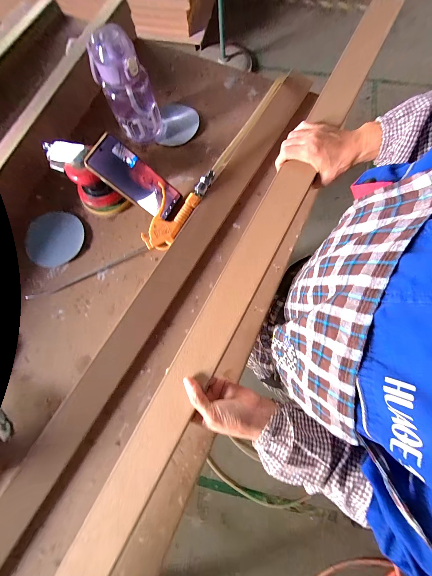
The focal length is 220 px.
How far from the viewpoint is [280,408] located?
0.290 m

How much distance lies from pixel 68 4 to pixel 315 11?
1860mm

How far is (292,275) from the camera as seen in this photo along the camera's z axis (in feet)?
1.503

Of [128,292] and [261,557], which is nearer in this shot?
[128,292]

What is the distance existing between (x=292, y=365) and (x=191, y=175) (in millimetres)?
425

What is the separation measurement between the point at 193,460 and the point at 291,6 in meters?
2.742

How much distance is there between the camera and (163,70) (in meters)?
0.501

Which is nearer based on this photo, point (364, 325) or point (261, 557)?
point (364, 325)

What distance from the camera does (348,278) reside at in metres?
0.196

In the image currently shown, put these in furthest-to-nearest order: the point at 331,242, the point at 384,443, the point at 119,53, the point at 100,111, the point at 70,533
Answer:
the point at 100,111 > the point at 119,53 > the point at 70,533 > the point at 331,242 > the point at 384,443

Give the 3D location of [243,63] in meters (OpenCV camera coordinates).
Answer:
(0.231, -1.890, 1.833)

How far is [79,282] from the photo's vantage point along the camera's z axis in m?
0.422

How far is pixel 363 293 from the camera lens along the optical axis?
0.181 m

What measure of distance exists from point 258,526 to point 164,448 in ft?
4.571

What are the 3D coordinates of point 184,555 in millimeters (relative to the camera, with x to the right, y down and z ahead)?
(-150, 1274, 1040)

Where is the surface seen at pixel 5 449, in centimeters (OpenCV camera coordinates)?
(-33.7, 25.9, 34.9)

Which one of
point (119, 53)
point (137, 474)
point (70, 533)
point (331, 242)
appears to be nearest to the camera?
point (331, 242)

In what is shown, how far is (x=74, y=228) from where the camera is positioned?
17.62 inches

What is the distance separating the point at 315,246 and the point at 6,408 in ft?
3.888

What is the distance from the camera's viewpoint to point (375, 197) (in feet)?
0.675

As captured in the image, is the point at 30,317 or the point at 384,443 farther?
the point at 30,317

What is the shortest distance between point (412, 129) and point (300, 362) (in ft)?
1.096

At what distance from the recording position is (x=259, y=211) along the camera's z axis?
0.356m
